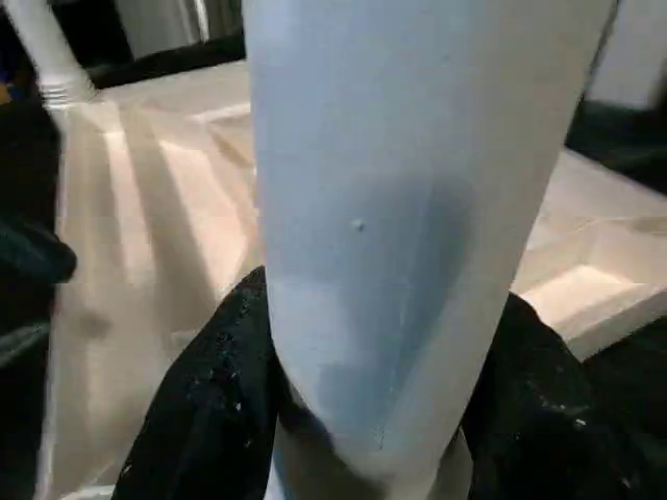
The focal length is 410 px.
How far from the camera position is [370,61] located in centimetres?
4.0

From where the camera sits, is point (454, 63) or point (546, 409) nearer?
point (454, 63)

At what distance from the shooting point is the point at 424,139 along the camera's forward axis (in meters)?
0.04

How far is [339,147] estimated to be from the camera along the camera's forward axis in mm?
46

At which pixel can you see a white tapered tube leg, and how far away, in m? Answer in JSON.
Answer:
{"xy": [417, 207], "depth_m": 0.048}

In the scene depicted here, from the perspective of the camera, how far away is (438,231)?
4.9 cm

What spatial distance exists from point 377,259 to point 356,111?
0.71 inches

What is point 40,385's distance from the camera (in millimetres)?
210

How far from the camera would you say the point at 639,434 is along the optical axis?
6.97 inches

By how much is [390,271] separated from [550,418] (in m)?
0.03

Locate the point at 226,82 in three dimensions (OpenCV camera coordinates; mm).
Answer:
(-118, -188, 451)

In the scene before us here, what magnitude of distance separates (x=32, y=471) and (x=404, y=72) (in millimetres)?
223

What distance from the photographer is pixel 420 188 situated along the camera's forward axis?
4.6 centimetres

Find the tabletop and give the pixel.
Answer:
[157, 207]

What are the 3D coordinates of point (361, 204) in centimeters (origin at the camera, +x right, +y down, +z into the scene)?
(0.3, -0.6, 4.8)

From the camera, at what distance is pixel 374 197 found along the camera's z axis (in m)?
0.05
